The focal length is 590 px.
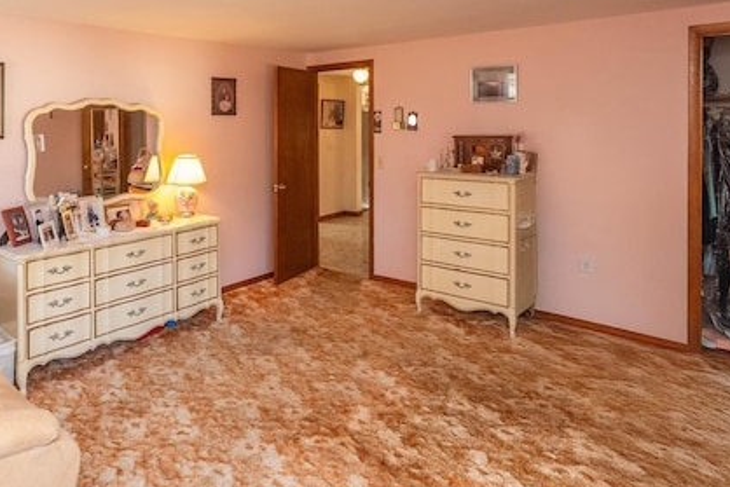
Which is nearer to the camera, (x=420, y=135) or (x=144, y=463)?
(x=144, y=463)

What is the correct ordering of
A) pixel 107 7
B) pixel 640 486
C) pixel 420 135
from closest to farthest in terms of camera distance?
pixel 640 486
pixel 107 7
pixel 420 135

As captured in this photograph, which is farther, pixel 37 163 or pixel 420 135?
pixel 420 135

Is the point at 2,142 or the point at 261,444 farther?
the point at 2,142

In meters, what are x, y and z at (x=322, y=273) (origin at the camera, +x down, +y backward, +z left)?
(0.28, -5.77, 0.43)

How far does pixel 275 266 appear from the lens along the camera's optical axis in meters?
5.29

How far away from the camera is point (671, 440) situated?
2868 mm

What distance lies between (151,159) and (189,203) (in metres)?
0.43

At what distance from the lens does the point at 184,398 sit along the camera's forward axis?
3152 millimetres

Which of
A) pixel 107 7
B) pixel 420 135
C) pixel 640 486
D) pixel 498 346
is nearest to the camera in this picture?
pixel 640 486

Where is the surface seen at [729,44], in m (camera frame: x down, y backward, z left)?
(-1.46, -4.37, -2.64)

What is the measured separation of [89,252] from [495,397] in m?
2.47

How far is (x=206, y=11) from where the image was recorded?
345cm

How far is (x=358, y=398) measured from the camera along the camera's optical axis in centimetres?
322

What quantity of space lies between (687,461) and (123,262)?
317 cm

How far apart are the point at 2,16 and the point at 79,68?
1.78 feet

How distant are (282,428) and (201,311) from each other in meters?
1.89

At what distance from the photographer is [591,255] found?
14.1 feet

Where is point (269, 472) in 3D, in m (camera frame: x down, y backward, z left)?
(0.95, -2.52, 0.40)

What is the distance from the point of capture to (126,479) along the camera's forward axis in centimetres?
243

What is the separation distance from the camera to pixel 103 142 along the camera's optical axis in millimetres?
3962

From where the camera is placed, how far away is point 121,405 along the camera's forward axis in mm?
3053

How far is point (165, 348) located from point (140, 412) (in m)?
0.89
